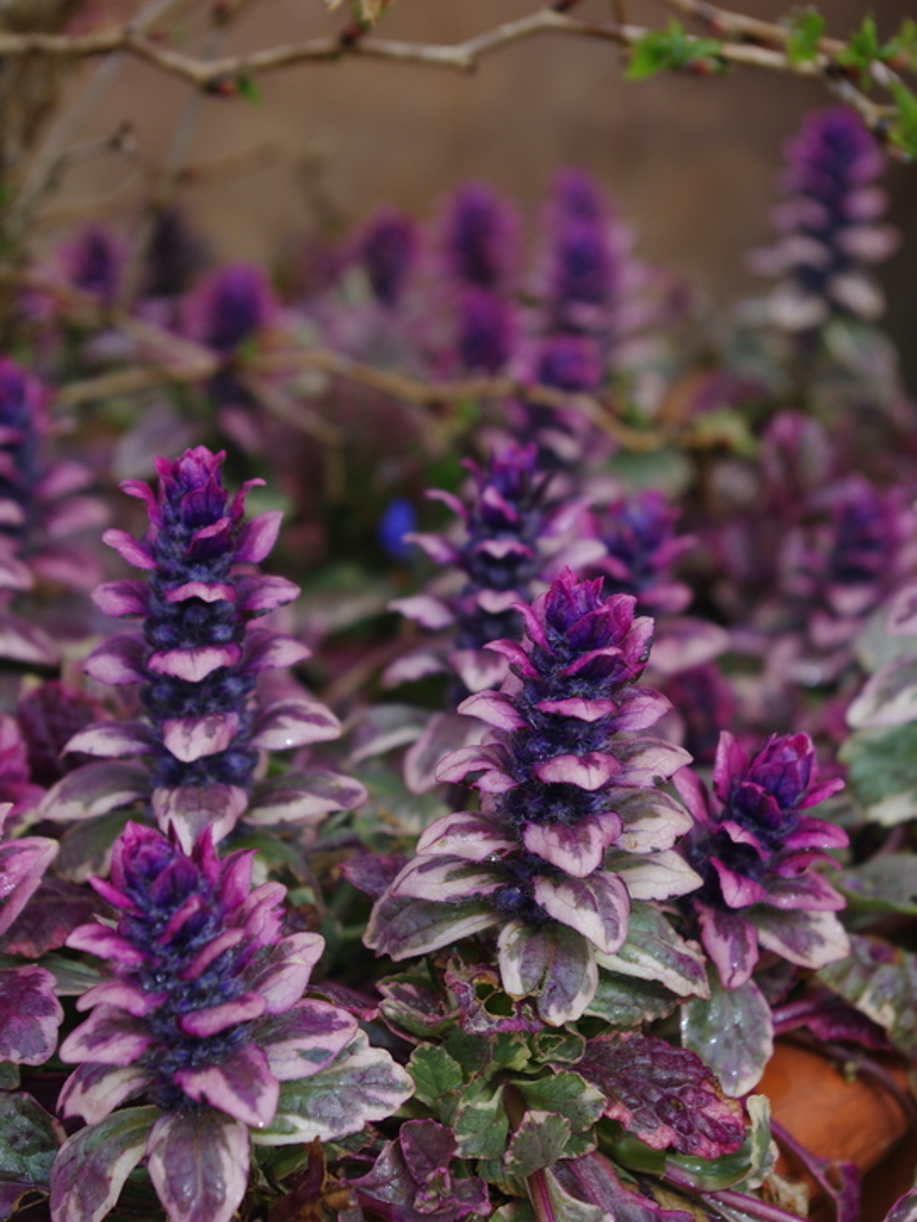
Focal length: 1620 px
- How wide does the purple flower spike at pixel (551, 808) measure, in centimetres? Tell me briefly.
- I'd say 5.6 centimeters.
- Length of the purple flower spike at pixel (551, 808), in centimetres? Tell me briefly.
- Looks like 8.1 centimeters.
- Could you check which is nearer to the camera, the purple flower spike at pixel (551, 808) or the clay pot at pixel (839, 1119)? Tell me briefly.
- The purple flower spike sits closer.
